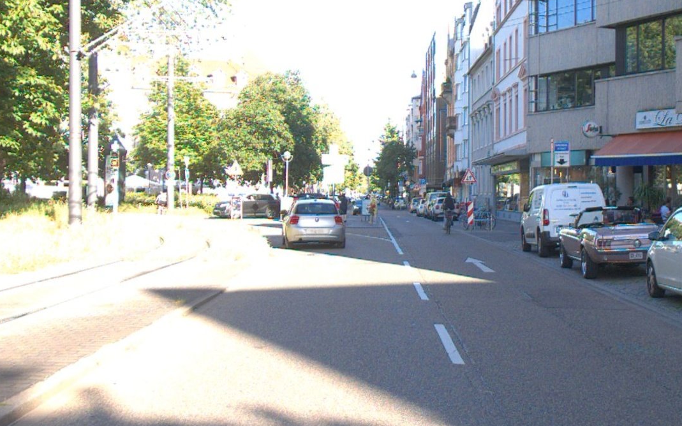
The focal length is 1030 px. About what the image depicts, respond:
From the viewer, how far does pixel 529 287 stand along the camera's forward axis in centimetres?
1767

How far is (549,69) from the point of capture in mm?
52797

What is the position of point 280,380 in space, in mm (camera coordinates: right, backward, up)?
(-500, -8646, -1328)

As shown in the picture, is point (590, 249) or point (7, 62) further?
point (7, 62)

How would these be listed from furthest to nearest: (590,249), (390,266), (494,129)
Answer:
(494,129)
(390,266)
(590,249)

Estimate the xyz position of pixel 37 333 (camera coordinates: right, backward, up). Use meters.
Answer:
(-3.13, -10.89, -1.18)

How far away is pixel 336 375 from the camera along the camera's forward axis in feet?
29.0

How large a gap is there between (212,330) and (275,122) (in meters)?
60.8

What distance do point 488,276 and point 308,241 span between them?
1112 cm

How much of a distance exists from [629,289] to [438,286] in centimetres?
323

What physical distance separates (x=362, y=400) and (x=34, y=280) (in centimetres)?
1140

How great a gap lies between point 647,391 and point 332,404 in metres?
2.65

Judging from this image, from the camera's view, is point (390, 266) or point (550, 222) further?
point (550, 222)

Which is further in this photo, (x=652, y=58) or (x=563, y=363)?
(x=652, y=58)

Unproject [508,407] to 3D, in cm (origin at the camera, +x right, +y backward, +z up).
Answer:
(125, -763, -138)

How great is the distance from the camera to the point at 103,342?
10.1 metres

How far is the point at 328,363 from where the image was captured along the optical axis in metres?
9.51

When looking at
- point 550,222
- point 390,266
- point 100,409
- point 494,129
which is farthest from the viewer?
point 494,129

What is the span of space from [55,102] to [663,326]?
24.4 meters

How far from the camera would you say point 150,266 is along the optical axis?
21547mm

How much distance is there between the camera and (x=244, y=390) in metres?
8.20

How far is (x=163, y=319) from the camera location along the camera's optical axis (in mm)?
12315

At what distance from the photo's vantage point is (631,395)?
8.25 m
